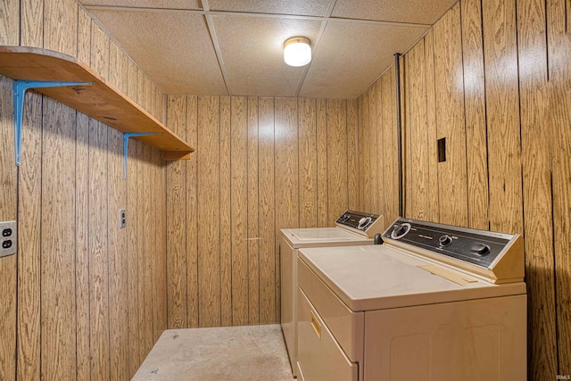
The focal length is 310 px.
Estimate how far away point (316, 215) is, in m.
2.465
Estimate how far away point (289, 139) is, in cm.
245.0
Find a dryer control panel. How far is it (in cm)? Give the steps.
Position in the image: (461, 246)
Edge pixels: (386, 230), (524, 264)
Span in pixels = sqrt((524 - 386)^2 + (264 - 230)^2) = 142 px
Real span: about 52.3 cm
Distance from the camera = focal length * real span / span in pixels = 310 * 52.3 / 142 = 114.2 cm
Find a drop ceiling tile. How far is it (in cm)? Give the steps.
Position in the image: (169, 48)
Edge pixels: (94, 9), (226, 91)
Span in pixels = sqrt((226 - 94)^2 + (91 - 9)^2) = 155 px
Real span: about 84.7 cm
Distance from the camera = focal length * real span / span in pixels = 310 * 84.7 / 155 = 169.4 cm
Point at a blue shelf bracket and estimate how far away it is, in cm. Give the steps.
Position in the image: (20, 105)
Edge pixels: (16, 166), (45, 81)
Span in pixels = sqrt((45 - 16)^2 + (166 - 81)^2) = 90 px
Real span: about 30.0 cm
Distance from the camera = focal length * real span / span in pixels = 310 * 30.0 / 90 = 103.3 cm
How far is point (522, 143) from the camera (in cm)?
110.5
